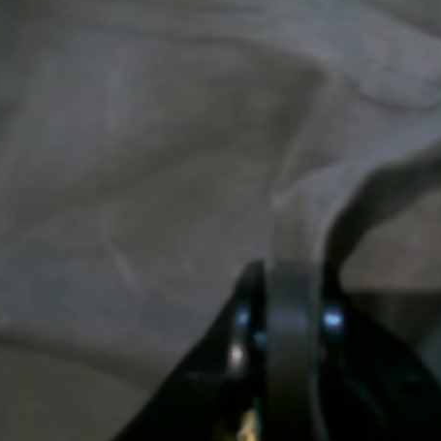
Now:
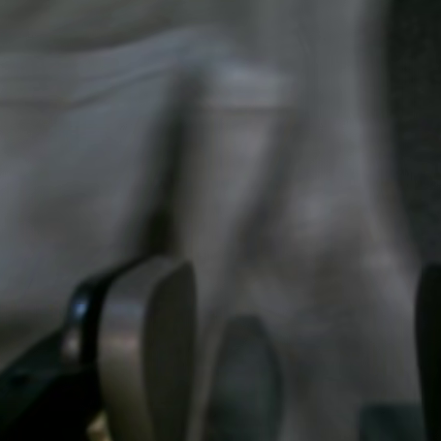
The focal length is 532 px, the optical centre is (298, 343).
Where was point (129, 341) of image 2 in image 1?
moved
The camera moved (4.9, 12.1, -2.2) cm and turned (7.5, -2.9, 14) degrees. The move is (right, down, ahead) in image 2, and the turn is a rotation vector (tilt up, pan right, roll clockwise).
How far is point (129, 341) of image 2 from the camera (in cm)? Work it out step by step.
In image 1: it moved, so can't triangulate
Depth ≈ 8.0 cm
